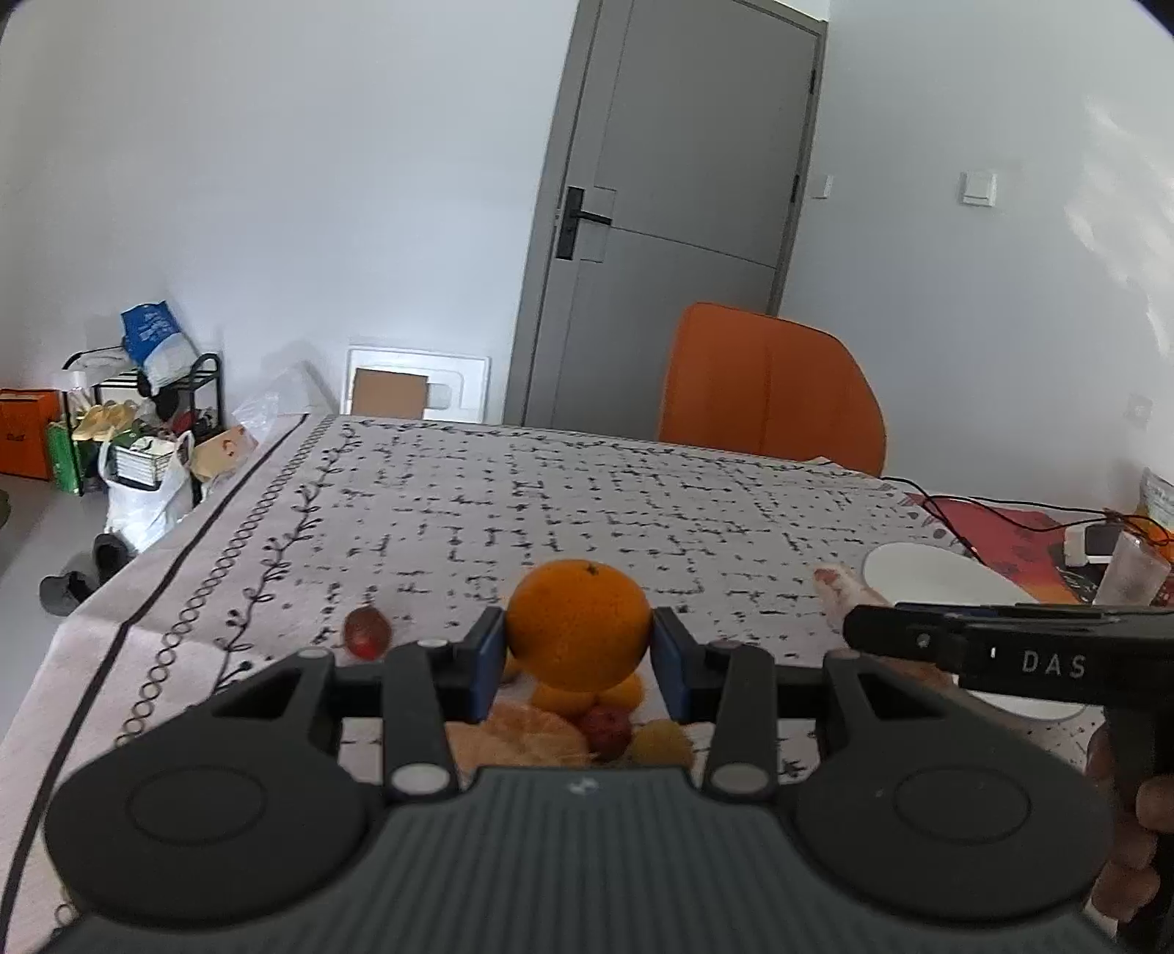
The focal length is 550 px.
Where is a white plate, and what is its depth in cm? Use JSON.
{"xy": [902, 571], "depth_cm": 36.0}
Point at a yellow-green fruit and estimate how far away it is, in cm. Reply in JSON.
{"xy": [658, 743], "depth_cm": 20.3}
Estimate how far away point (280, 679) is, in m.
0.081
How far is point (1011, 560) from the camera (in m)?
0.506
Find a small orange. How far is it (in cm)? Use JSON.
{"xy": [633, 697], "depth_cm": 23.4}
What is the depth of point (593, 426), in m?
1.855
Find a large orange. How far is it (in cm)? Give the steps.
Pixel: (577, 617)
Opposite edges: (506, 614), (647, 636)
Apparent size = √((647 − 506)² + (636 − 614)²) = 143 px
Actual size ≈ 3.8 cm
Distance from the camera = focal length × actual size ÷ apparent size = 550 × 3.8 ÷ 143 = 14.6 cm
